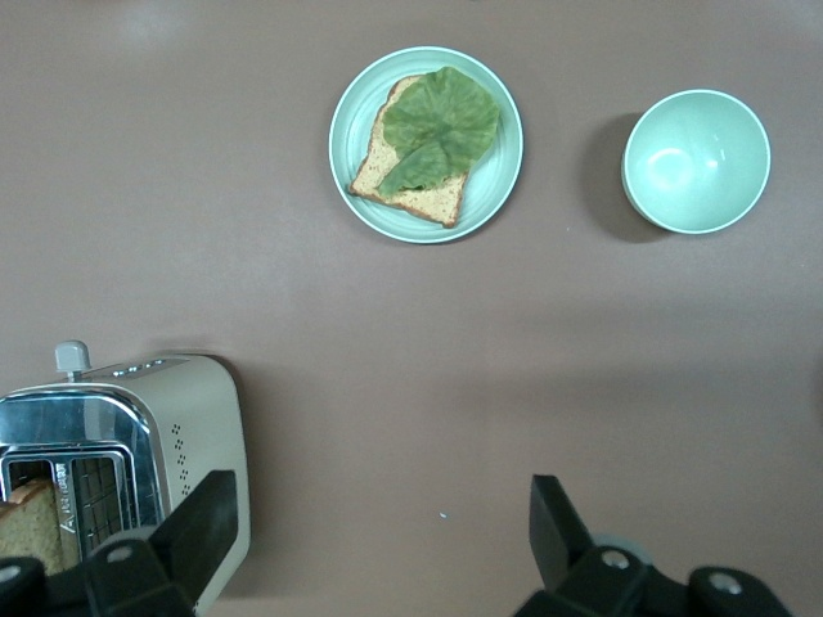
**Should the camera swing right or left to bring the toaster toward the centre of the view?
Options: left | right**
left

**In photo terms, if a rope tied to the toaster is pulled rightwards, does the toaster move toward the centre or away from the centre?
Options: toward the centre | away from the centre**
toward the centre

